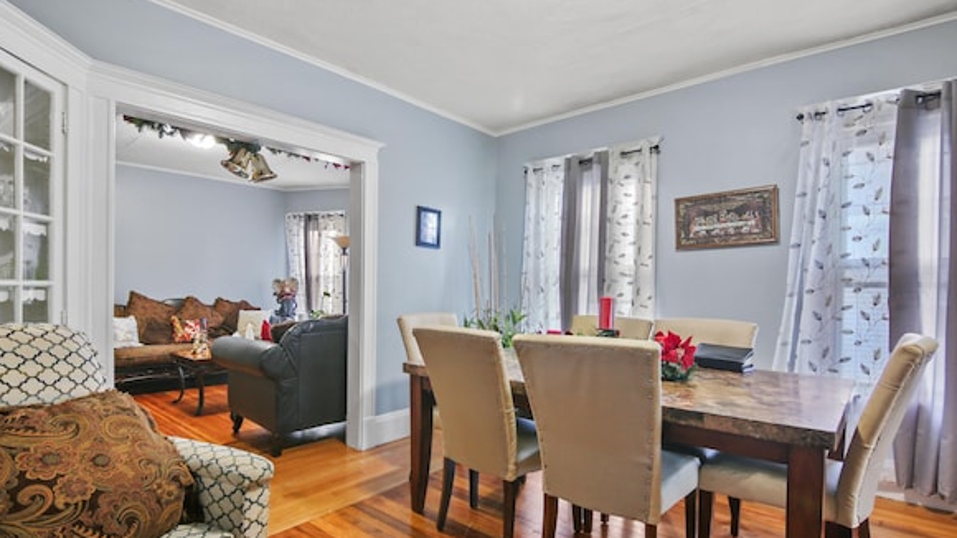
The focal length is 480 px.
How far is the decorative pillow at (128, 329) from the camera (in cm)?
502.3
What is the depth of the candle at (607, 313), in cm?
223.8
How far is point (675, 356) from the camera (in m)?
1.934
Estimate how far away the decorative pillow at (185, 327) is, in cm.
544.5
